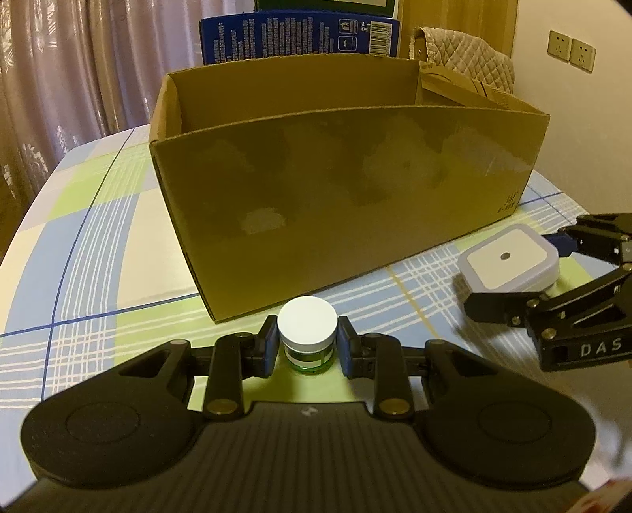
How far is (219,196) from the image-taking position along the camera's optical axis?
12.7 centimetres

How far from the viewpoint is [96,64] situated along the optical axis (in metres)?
0.798

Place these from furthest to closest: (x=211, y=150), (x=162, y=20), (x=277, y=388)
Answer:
(x=162, y=20)
(x=277, y=388)
(x=211, y=150)

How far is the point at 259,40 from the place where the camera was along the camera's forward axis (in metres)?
0.300

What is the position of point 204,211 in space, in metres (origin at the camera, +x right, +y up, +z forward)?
(-0.048, 0.018, 0.129)

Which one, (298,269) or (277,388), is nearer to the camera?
(277,388)

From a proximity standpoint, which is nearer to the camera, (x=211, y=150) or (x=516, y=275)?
(x=211, y=150)

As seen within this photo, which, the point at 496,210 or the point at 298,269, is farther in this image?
the point at 496,210

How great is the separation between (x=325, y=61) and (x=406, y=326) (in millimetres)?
293

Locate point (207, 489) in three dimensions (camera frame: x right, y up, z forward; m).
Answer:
(-0.017, -0.041, 0.036)

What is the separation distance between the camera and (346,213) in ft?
0.543

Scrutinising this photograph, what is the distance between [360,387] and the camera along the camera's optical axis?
0.158 metres

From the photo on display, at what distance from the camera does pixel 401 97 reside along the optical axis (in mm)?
361

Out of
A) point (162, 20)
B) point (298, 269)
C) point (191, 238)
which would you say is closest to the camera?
point (191, 238)

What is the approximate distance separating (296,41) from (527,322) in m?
0.389

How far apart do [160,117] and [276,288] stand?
0.123 m

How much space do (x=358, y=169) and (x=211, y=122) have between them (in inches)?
8.56

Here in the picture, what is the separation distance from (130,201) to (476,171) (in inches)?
13.72

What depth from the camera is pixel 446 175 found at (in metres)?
0.181

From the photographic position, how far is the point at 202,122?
28.6 cm

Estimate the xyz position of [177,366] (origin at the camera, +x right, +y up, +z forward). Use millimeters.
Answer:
(-40, -35, 78)

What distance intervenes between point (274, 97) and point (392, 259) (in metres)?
0.221

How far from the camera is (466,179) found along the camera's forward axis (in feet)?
0.634
